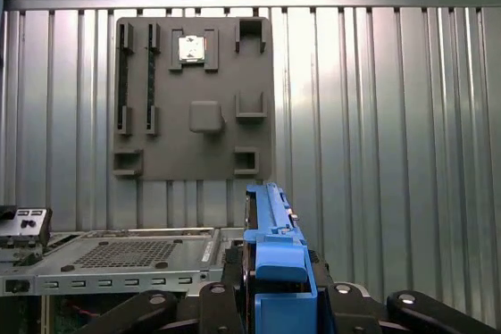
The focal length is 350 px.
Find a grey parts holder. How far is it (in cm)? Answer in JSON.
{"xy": [195, 79], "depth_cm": 46.9}
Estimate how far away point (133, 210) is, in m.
0.464
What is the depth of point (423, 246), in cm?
47.5
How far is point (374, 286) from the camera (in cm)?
46.9
